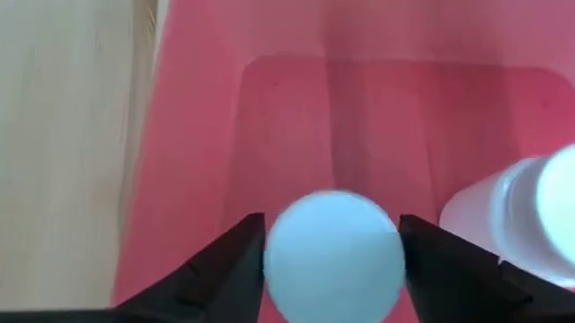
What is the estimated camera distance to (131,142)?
184 millimetres

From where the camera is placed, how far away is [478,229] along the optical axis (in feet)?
0.406

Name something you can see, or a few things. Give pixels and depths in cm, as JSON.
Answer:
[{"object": "round white cap", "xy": [273, 260], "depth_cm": 9.5}, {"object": "white-capped pill bottle", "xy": [332, 260], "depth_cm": 9.5}]

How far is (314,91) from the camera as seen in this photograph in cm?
18.7

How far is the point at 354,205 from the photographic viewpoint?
0.097 meters

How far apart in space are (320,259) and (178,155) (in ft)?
0.356

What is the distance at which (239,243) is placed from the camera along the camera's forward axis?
0.276 feet

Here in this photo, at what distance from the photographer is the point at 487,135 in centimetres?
17.5

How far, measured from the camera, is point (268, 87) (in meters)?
0.188

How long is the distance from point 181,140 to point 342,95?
0.265ft

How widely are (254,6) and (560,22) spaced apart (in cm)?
13.4

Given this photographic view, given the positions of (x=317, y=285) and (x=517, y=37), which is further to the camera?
(x=517, y=37)

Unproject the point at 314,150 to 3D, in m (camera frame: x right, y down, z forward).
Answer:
(0.013, -0.005, 0.178)

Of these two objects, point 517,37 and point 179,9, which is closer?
point 179,9

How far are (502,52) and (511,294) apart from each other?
158 mm

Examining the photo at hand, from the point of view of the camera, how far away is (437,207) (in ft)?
0.548

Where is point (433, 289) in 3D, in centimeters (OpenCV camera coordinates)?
(3.2, 2.8, 8.2)

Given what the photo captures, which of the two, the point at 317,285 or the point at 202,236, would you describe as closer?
the point at 317,285
